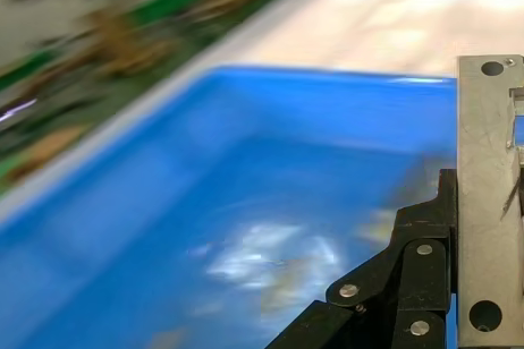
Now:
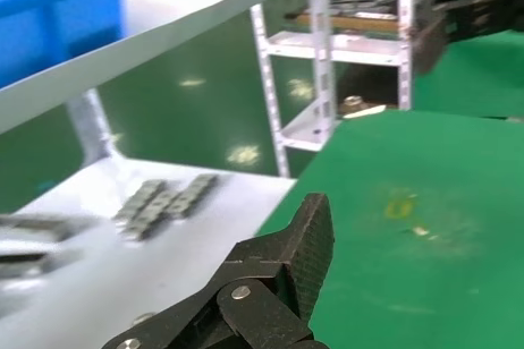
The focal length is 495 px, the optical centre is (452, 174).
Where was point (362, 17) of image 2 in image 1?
out of view
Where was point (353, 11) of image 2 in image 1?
out of view
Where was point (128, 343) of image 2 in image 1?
on the gripper
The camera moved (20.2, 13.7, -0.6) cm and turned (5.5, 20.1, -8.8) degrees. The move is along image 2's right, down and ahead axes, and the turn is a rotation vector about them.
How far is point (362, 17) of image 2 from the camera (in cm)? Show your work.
In image 1: out of view, so can't triangulate
Estimated depth ≈ 146.6 cm
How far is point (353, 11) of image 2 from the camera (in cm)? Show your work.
In image 1: out of view, so can't triangulate
Estimated depth ≈ 150.0 cm
